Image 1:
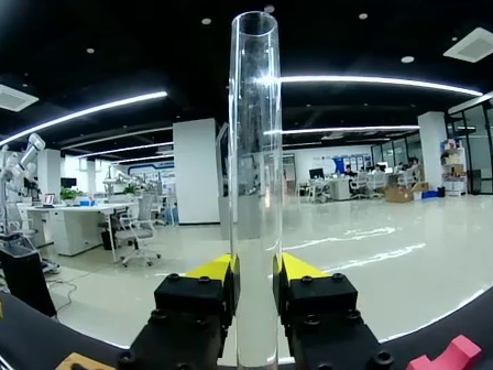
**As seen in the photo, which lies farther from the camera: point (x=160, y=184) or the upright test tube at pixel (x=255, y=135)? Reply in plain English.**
Point (x=160, y=184) is farther.

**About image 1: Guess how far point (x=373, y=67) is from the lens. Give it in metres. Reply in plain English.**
About 3.18 m.

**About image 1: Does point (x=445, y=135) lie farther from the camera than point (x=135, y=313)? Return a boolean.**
true

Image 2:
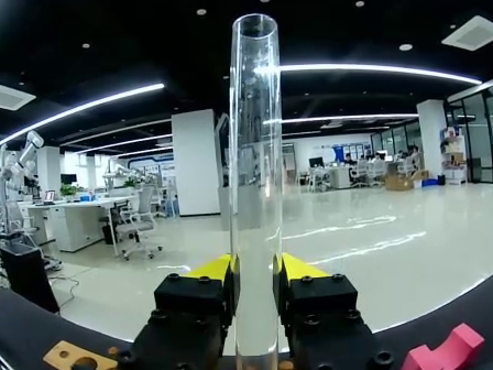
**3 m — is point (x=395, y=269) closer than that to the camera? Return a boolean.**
true

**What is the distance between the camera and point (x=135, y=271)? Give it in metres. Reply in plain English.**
I'd say 2.25 m.

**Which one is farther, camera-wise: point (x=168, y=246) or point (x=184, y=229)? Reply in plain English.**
Point (x=184, y=229) is deeper.

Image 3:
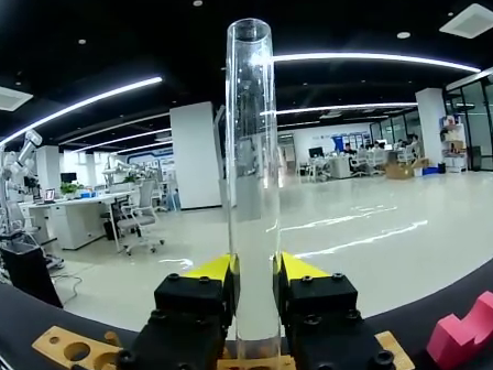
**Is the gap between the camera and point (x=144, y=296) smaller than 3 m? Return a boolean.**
true

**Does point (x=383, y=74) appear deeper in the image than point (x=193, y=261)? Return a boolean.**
true

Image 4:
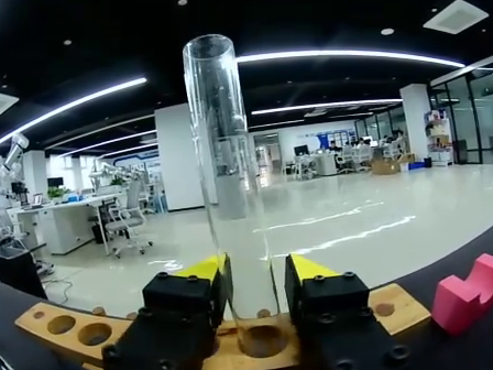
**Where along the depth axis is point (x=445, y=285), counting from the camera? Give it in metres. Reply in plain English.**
About 0.12 m.

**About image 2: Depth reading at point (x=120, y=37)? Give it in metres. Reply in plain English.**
Estimated at 2.12 m.

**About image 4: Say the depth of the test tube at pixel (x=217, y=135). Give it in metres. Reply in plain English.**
It's 0.10 m away.

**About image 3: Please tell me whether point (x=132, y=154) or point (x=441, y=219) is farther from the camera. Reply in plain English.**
point (x=132, y=154)

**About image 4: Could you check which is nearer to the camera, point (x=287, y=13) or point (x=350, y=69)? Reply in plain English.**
Should be point (x=287, y=13).

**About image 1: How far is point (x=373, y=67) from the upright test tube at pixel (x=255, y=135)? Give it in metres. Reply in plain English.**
It's about 4.26 m.

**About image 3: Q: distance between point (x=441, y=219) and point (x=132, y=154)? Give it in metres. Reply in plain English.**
Close to 6.31 m.

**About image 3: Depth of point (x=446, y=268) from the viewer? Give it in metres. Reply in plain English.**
Looks like 1.22 m.

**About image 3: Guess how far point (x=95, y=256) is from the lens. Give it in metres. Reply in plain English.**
Somewhere near 2.49 m.

